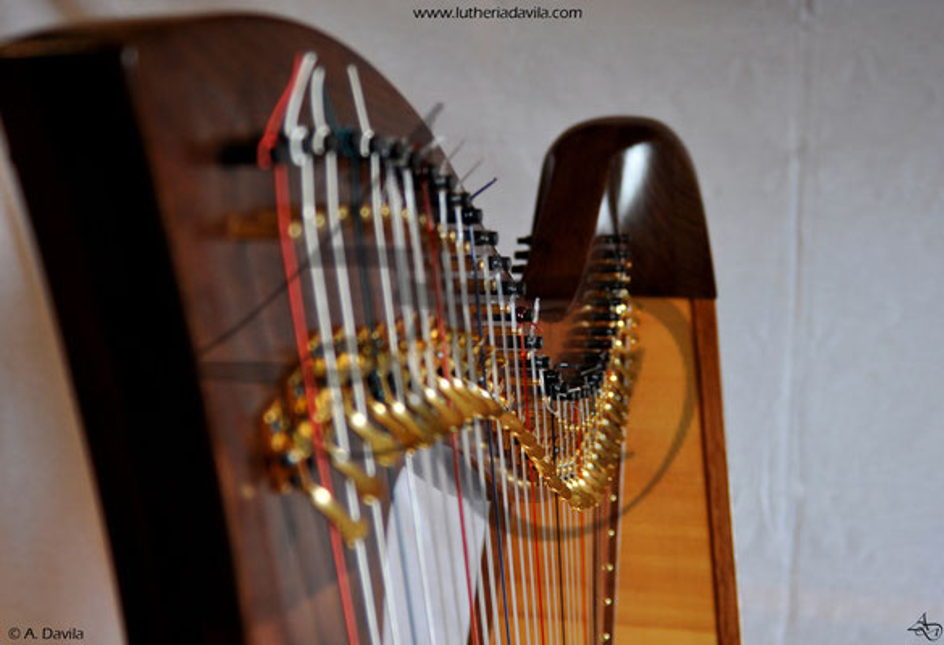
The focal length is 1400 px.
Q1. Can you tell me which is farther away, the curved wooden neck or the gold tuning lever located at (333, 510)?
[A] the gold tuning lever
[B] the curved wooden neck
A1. [B] the curved wooden neck

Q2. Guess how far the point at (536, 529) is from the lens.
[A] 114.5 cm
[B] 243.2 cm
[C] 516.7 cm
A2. [A] 114.5 cm

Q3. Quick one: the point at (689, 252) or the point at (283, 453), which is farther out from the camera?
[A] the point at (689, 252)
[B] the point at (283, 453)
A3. [A] the point at (689, 252)

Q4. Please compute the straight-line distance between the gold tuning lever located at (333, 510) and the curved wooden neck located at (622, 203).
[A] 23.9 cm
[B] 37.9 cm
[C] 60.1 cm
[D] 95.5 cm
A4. [C] 60.1 cm

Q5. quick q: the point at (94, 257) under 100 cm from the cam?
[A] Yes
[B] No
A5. [A] Yes

